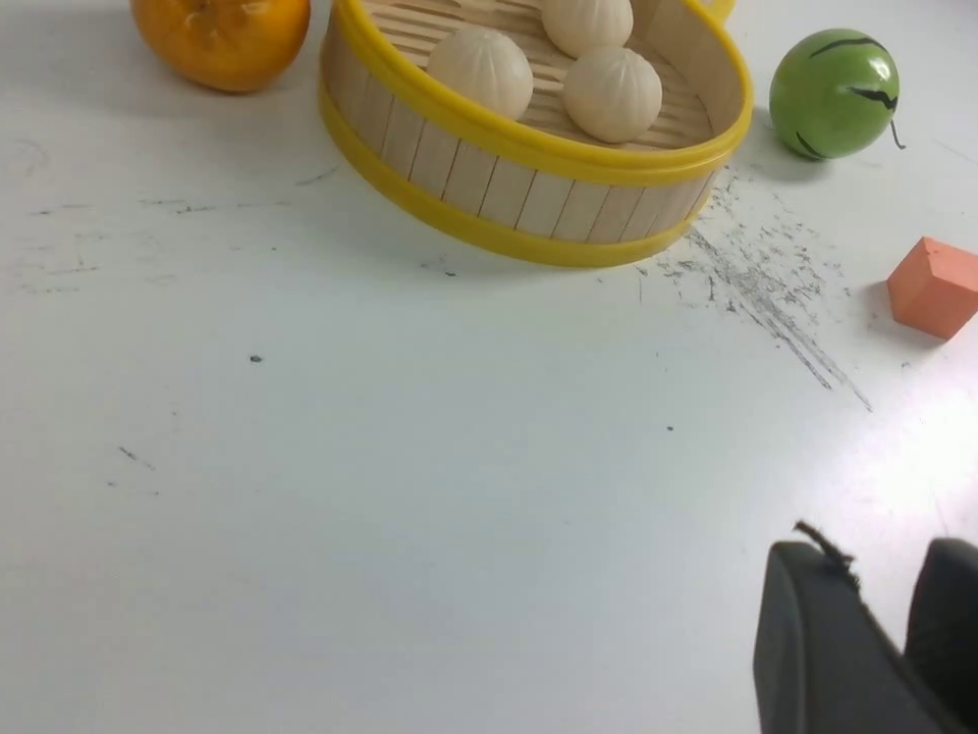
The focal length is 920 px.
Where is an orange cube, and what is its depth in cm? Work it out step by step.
Pixel: (939, 292)
Endpoints: (922, 331), (954, 247)
Size in the image = √((954 - 922)² + (331 - 247)²) = 90 px
True size ≈ 4.9 cm
Distance from the camera = focal length × true size / size in the image = 920 × 4.9 / 90 = 50.1 cm
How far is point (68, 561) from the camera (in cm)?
29.4
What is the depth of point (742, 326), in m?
0.468
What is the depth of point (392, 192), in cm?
44.5
